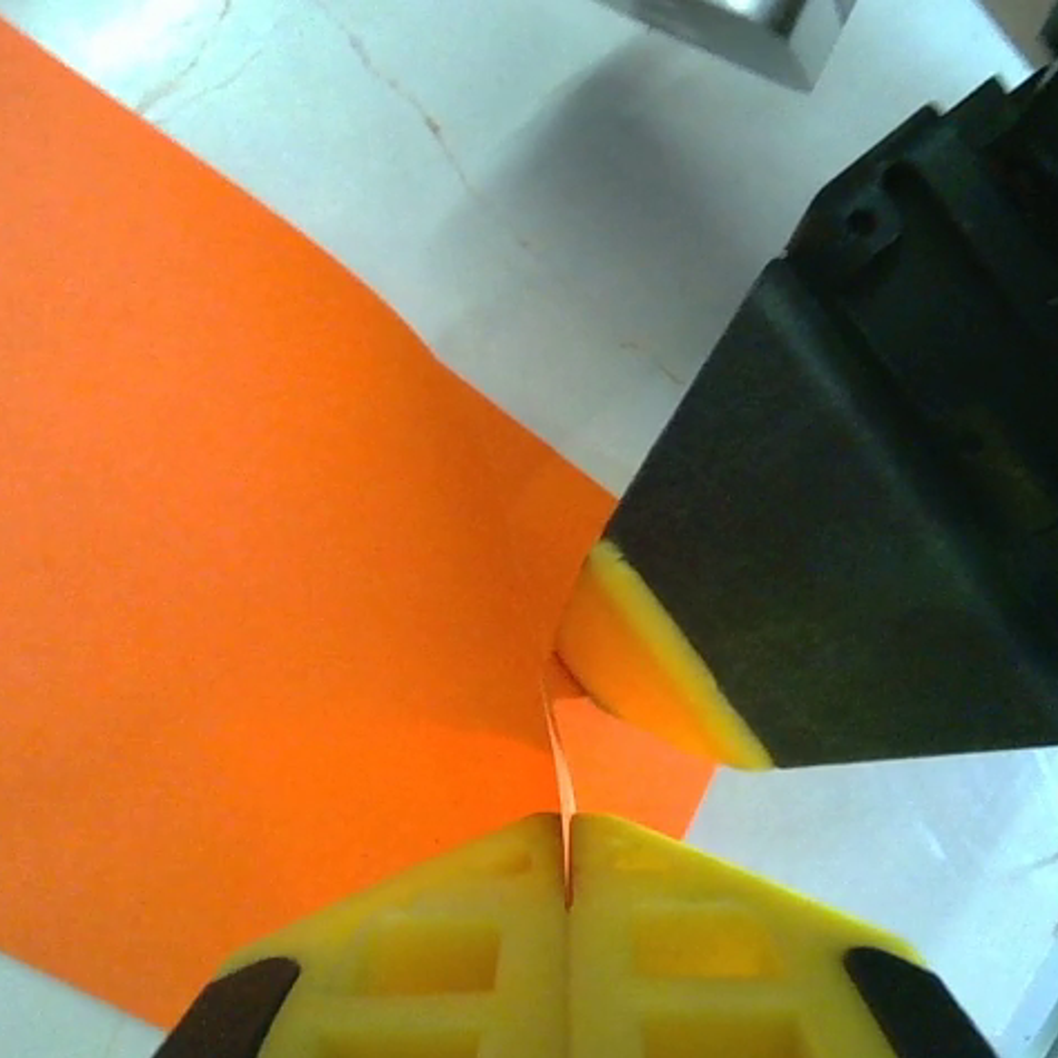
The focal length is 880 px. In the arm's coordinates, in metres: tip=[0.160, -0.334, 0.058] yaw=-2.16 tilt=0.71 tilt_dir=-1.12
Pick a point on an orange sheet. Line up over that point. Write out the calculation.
Orange sheet: at (206, 574)
Where the gripper would land: (456, 804)
Offset right in the picture ≈ -0.037 m
Offset up in the picture ≈ 0.033 m
Picture right, in the arm's axes = (cos(yaw), sin(yaw)) = (cos(-2.16), sin(-2.16)) = (-0.556, -0.831)
Picture up, in the arm's axes = (-sin(yaw), cos(yaw)) = (0.831, -0.556)
Move = offset right · picture right + offset up · picture up = -0.037 · (-0.556, -0.831) + 0.033 · (0.831, -0.556) = (0.048, 0.012) m
Target = tip + move = (0.160, -0.334) + (0.048, 0.012) = (0.208, -0.322) m
Distance to move = √(0.048² + 0.012²) = 0.049 m
Lined up before moving (within 0.02 m)? 0.049 ≥ 0.02, so no
